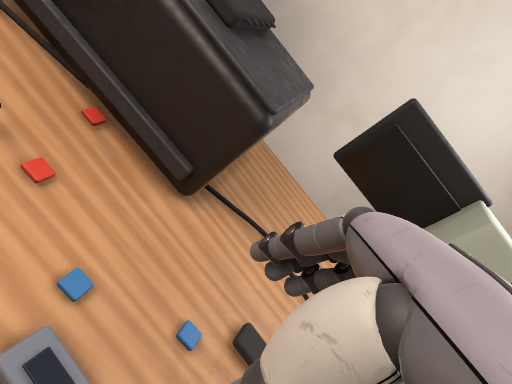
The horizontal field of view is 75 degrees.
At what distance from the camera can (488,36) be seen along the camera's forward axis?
194.2 centimetres

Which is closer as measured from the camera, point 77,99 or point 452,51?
point 77,99

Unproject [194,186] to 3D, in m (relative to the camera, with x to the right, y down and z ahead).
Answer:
(-0.161, -0.014, 0.879)

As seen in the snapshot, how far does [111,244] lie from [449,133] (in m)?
2.23

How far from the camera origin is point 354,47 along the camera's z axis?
219.0 centimetres

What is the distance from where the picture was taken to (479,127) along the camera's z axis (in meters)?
2.13

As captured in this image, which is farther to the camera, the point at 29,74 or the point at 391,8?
the point at 391,8

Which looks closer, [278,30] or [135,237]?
[135,237]

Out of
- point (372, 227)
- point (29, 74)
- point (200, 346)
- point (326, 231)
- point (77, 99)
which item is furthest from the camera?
point (77, 99)

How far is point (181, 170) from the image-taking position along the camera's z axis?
0.83 meters

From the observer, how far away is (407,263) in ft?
0.26

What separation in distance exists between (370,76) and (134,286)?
2.08 meters

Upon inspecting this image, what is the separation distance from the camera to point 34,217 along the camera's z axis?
0.61 meters

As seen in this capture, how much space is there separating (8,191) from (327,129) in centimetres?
213.9

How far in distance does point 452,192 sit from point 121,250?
147.2 cm

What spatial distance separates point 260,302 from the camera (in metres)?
0.93

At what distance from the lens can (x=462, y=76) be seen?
2058 mm

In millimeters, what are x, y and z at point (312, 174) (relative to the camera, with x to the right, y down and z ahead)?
(443, -137, 2630)

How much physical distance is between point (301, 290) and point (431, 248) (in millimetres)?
107

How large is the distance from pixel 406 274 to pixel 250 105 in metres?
0.70

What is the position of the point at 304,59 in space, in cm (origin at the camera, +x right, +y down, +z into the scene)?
(33.6, -91.7, 232.0)

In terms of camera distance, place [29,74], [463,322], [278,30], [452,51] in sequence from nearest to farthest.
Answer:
[463,322] < [29,74] < [452,51] < [278,30]

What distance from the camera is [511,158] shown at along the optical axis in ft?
7.03
